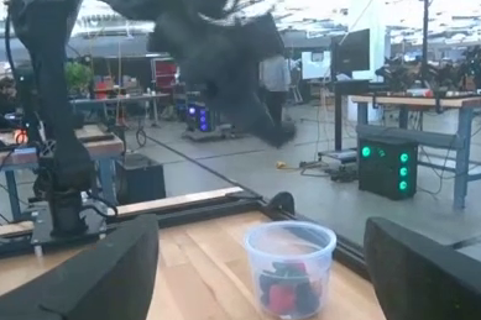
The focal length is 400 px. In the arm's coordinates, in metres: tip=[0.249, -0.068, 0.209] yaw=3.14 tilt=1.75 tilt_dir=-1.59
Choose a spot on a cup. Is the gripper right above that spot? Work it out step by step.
Cup: pixel (289, 267)
Where the gripper would land: below the picture
Gap right in the picture: about 0.050 m
Gap up in the picture: about 0.291 m
Picture right, in the arm's axes = (cos(yaw), sin(yaw)) = (cos(3.14), sin(3.14)) = (-1.000, 0.002)
Picture up, in the arm's axes = (-sin(yaw), cos(yaw)) = (-0.002, -1.000)
Move = gap right * picture right + gap up * picture up = 0.050 * (-1.000, 0.002) + 0.291 * (-0.002, -1.000) = (-0.051, -0.291) m
Target = tip + move = (0.249, -0.068) + (-0.051, -0.291) = (0.198, -0.359) m
Length of the move = sqrt((-0.051)^2 + (-0.291)^2) = 0.295 m
Lined up (within 0.02 m)? 0.295 >= 0.02, so no
